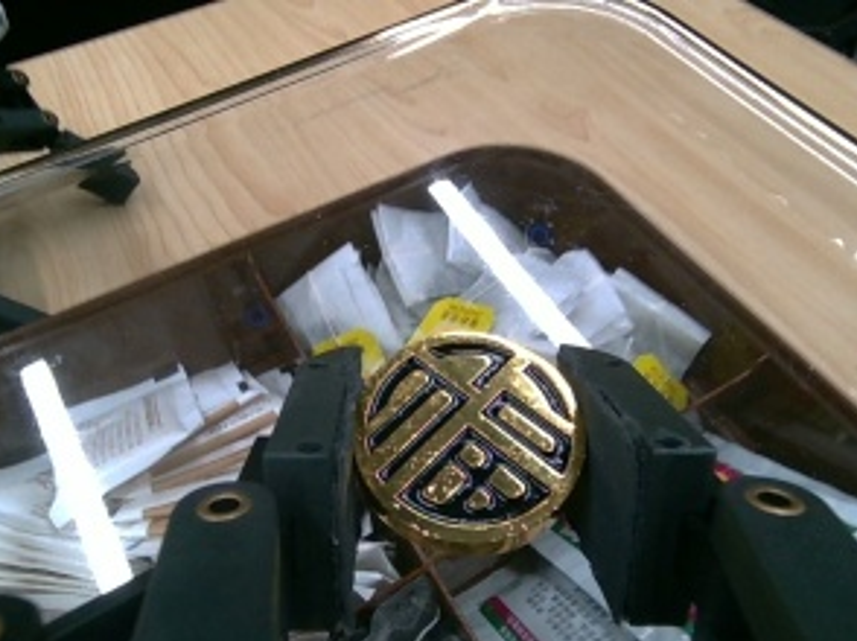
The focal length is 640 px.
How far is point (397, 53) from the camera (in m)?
0.391
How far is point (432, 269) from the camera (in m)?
0.233
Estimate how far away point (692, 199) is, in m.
0.316
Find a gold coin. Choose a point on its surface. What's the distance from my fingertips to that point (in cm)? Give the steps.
Where the fingertips would meet: pixel (454, 386), depth ≈ 11.2 cm
Gold coin: pixel (467, 441), depth ≈ 8.8 cm
Ahead = object depth - fingertip depth = 8.8 - 11.2 = -2.4 cm
Right of the fingertips ≈ 0.0 cm
Down from the fingertips ≈ 0.6 cm
Total distance = sqrt(ahead^2 + right^2 + down^2) = sqrt((-2.4)^2 + 0.0^2 + 0.6^2) = 2.5 cm
